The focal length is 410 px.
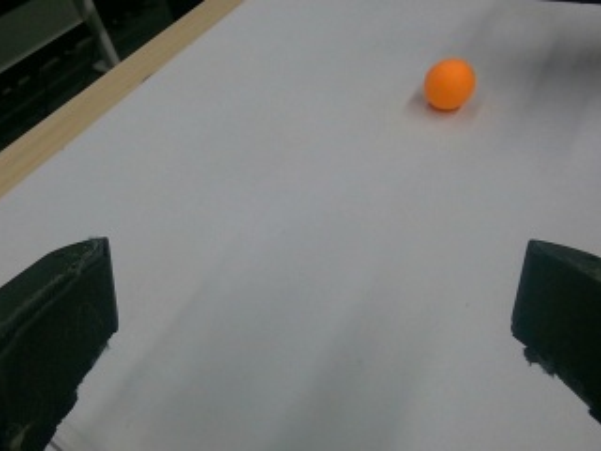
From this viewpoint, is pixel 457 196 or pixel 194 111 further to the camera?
pixel 194 111

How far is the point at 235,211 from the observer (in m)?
0.314

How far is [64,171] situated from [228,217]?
0.174 metres

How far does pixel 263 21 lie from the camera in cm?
50.7

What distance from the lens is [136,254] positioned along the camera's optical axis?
295mm

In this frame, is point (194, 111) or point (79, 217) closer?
point (79, 217)

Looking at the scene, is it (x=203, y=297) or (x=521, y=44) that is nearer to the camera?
(x=203, y=297)

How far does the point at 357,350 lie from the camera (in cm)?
23.8

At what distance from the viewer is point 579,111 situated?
349 mm

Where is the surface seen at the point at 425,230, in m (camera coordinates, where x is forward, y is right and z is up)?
(0.287, 0.086, -0.003)

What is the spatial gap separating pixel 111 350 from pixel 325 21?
1.411ft

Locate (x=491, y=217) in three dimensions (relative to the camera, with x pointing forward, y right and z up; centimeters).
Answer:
(29.0, 13.2, 0.6)

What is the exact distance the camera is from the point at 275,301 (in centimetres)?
26.2

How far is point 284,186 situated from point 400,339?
0.483 feet

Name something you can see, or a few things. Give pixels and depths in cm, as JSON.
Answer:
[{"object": "ball", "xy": [447, 85], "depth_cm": 33.3}]

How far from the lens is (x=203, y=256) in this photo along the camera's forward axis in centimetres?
28.9

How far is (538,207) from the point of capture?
11.47 inches

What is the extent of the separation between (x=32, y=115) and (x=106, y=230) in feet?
5.801
